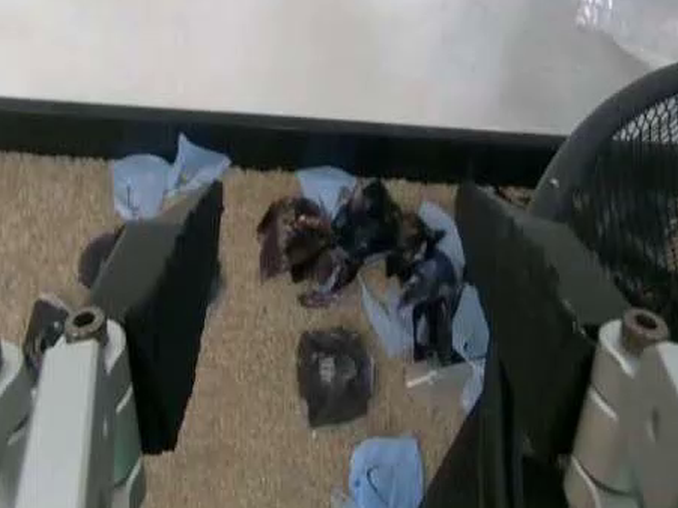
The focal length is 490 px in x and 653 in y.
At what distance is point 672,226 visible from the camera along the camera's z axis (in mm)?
476

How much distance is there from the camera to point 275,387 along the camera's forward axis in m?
0.379

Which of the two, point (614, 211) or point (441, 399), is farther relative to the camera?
point (614, 211)

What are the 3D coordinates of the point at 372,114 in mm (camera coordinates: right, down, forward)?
(28, -91, 422)

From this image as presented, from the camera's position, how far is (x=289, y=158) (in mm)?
444

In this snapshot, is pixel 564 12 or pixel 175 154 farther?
pixel 175 154

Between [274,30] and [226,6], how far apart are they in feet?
0.125

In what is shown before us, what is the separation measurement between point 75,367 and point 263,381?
1.035ft

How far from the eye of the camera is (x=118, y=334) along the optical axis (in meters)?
0.078

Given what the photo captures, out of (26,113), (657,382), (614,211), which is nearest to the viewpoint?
(657,382)

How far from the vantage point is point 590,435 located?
8.4cm

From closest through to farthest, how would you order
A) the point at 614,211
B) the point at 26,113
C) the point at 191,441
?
the point at 191,441 → the point at 26,113 → the point at 614,211

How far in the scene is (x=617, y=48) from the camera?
1.250 feet

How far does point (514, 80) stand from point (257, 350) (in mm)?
265

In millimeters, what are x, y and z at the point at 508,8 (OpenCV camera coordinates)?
(122, -134, 354)

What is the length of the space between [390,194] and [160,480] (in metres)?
0.265

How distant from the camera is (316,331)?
39.8 centimetres

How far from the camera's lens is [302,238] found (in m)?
0.428

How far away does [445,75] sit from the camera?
15.53 inches

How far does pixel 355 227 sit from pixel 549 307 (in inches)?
13.45

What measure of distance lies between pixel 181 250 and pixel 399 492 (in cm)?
29.4

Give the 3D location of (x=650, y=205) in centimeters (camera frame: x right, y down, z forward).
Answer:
(29.0, -3.5, 47.5)

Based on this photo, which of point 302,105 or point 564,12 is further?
point 302,105
